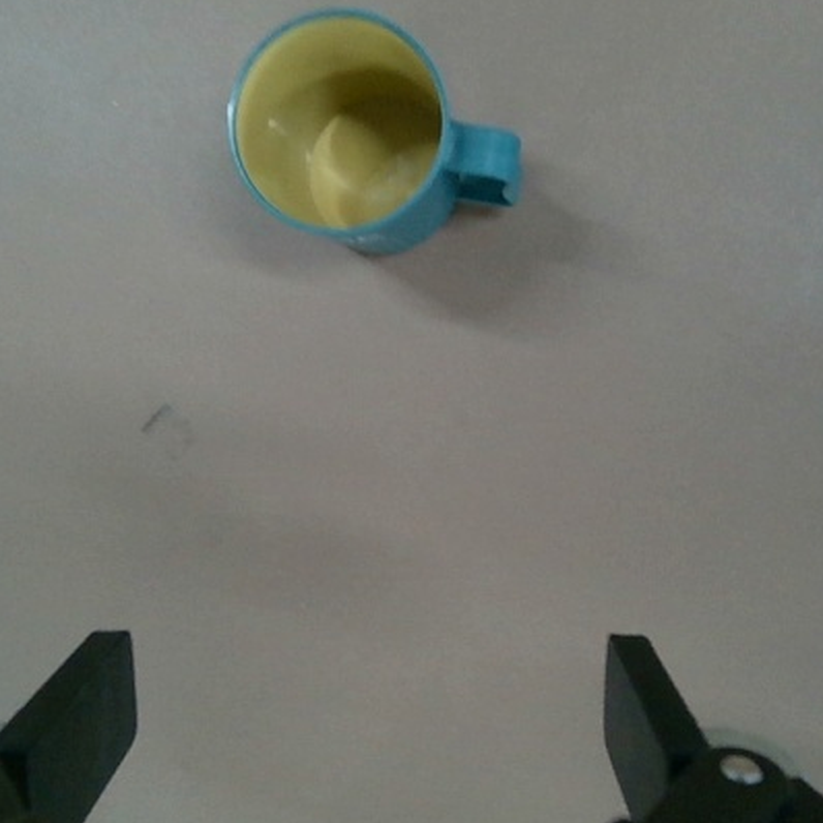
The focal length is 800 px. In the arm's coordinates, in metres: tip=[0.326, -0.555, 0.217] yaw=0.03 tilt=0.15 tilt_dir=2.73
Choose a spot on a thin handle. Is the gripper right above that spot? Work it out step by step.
Thin handle: pixel (484, 162)
Spot straight below the gripper: (462, 492)
Gap right in the picture ≈ 0.018 m
Gap up in the picture ≈ 0.138 m
Picture right, in the arm's axes = (cos(yaw), sin(yaw)) = (cos(0.03), sin(0.03)) = (1.000, 0.030)
Picture up, in the arm's axes = (-sin(yaw), cos(yaw)) = (-0.030, 1.000)
Move = gap right × picture right + gap up × picture up = 0.018 × (1.000, 0.030) + 0.138 × (-0.030, 1.000) = (0.014, 0.139) m
Target = tip + move = (0.326, -0.555) + (0.014, 0.139) = (0.340, -0.416) m
Distance to move = √(0.014² + 0.139²) = 0.140 m
Lined up (within 0.02 m)? 0.140 ≥ 0.02, so no
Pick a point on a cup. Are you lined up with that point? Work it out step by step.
Cup: pixel (346, 141)
Spot straight below the gripper: (462, 492)
Gap right in the picture ≈ -0.053 m
Gap up in the picture ≈ 0.171 m
Picture right, in the arm's axes = (cos(yaw), sin(yaw)) = (cos(0.03), sin(0.03)) = (1.000, 0.030)
Picture up, in the arm's axes = (-sin(yaw), cos(yaw)) = (-0.030, 1.000)
Move = gap right × picture right + gap up × picture up = -0.053 × (1.000, 0.030) + 0.171 × (-0.030, 1.000) = (-0.058, 0.169) m
Target = tip + move = (0.326, -0.555) + (-0.058, 0.169) = (0.268, -0.386) m
Distance to move = √((-0.058)² + 0.169²) = 0.179 m
Lined up (within 0.02 m)? 0.179 ≥ 0.02, so no
